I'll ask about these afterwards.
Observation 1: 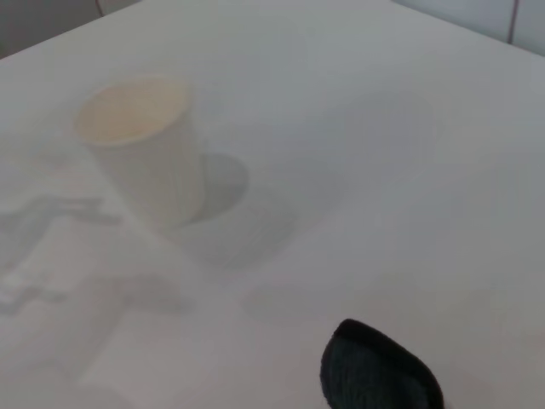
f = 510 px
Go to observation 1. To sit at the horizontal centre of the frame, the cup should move right.
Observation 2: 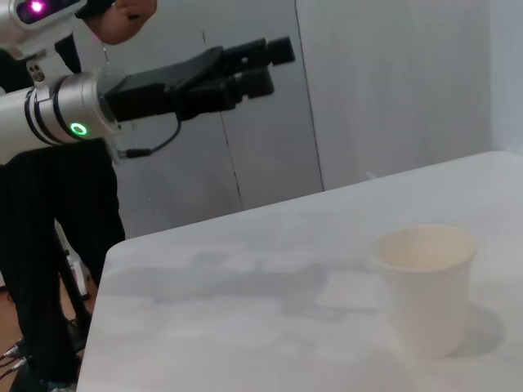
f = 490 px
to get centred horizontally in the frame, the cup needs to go left.
